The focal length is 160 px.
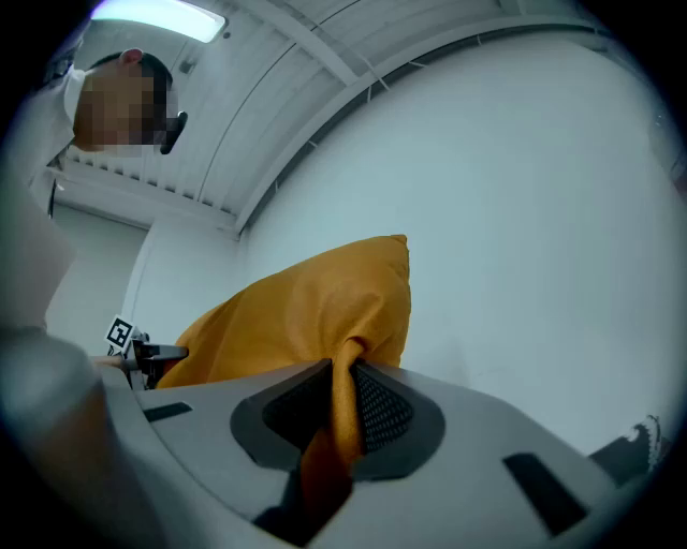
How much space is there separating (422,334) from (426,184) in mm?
514

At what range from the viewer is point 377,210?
63.0cm

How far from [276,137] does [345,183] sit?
1068mm

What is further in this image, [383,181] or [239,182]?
[239,182]

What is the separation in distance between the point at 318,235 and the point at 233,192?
4.994 ft

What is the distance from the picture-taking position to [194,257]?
4.369 feet

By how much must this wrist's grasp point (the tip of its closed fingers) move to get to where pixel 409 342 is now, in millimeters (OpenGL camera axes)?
(208, -144, -333)

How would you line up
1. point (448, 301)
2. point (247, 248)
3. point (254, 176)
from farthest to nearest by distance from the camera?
point (247, 248) → point (254, 176) → point (448, 301)

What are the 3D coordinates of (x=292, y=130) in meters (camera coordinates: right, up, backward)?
(-0.450, 1.343, -1.145)

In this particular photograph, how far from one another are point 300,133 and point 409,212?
48.50 inches

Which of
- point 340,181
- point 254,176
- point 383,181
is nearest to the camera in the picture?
point 383,181

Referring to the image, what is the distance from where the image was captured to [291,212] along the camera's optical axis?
114.7cm

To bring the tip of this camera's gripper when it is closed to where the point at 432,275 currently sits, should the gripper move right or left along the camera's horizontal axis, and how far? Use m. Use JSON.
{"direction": "right", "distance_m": 0.274}

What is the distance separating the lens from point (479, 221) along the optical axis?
0.372 meters

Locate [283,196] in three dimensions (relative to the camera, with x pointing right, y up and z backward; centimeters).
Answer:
(-52.9, 73.3, -134.8)

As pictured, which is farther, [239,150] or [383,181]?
[239,150]

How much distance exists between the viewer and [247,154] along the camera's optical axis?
1.232 m

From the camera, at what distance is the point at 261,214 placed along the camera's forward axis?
1.653 metres

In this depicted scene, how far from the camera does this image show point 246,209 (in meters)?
1.594

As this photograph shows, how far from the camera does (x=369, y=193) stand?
0.677 metres

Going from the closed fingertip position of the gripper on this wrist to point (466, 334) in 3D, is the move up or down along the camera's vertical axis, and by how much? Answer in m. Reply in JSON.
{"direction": "down", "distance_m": 0.097}

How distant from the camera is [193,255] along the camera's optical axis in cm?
133.0

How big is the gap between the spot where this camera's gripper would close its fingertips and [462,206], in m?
0.559

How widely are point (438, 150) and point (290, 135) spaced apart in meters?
1.379

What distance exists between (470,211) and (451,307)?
0.965 ft

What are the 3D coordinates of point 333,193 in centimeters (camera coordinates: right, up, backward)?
(-4.7, 47.4, -86.0)

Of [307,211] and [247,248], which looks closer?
[307,211]
